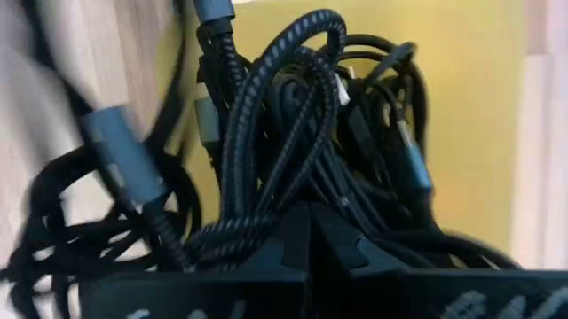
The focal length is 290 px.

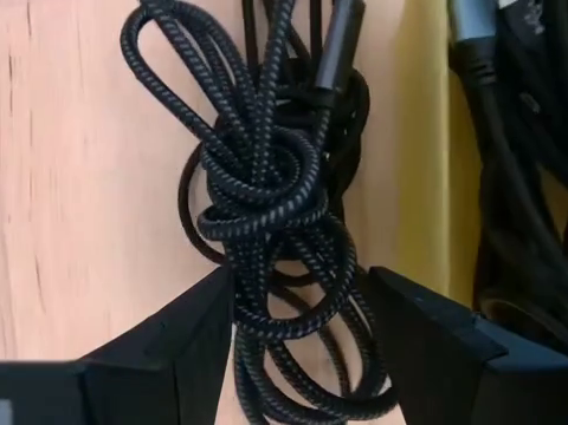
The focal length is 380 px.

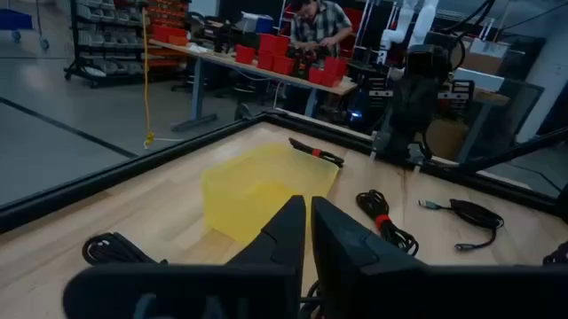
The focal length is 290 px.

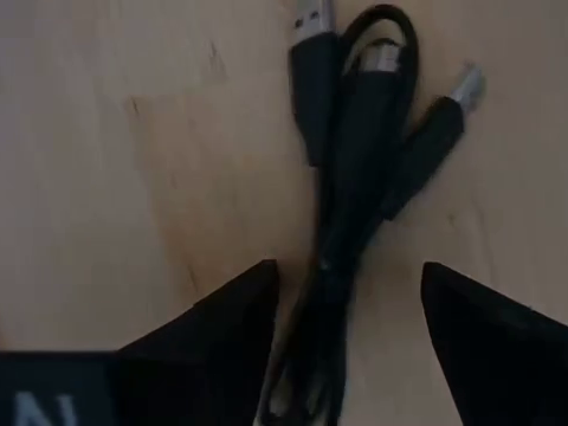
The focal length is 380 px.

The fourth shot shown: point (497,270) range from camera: 4.7 inches.
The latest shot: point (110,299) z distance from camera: 4.5 inches.
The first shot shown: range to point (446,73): 6.5 inches.
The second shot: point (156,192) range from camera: 6.7 inches.
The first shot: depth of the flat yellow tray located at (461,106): 6.6 inches.
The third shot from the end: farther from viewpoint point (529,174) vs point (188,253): Point (188,253).
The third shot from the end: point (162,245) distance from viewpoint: 6.7 inches.
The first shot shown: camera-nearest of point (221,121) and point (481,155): Point (221,121).
